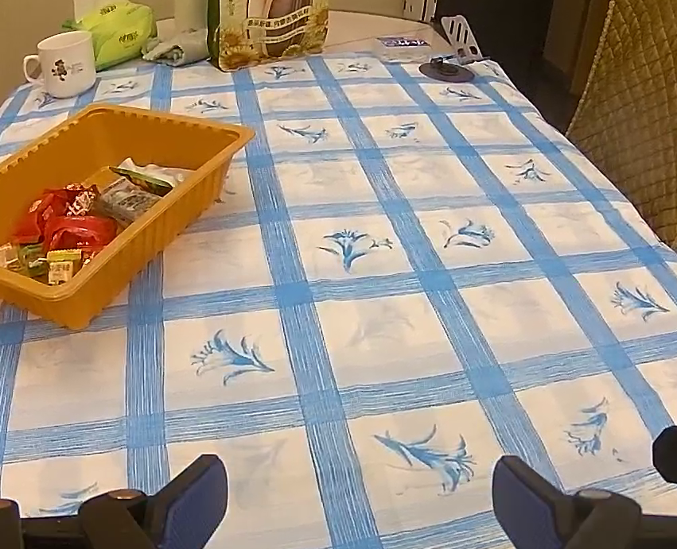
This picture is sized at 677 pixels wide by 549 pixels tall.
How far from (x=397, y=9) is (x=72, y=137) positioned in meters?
1.209

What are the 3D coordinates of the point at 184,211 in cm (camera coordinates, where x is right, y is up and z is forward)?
(-13.3, 5.6, 50.1)

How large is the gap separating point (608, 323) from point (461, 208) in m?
0.189

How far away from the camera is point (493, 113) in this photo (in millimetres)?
769

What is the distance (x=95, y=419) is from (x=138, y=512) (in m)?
0.301

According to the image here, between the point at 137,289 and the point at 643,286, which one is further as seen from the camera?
the point at 643,286

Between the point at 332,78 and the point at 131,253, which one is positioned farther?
the point at 332,78

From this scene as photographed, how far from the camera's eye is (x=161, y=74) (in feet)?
2.731

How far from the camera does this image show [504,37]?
1.284 m

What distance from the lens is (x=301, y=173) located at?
61.4cm

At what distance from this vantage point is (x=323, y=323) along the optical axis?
1.455 feet

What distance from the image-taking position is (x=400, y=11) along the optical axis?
1.530 metres

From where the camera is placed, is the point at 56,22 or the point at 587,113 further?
the point at 56,22

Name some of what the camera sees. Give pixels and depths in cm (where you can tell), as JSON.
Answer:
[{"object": "small dark stand", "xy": [450, 67], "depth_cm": 89.5}, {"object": "green tissue pack", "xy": [114, 32], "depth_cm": 84.6}, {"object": "orange tray", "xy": [153, 233]}, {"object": "white mug", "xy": [60, 65], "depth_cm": 73.8}, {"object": "desk", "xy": [313, 327], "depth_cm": 43.9}]

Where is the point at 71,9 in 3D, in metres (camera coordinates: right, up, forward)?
(-0.716, 0.722, 1.364)

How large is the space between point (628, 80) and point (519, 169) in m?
0.606

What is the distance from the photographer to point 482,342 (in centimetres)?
43.5

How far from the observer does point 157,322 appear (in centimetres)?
43.5
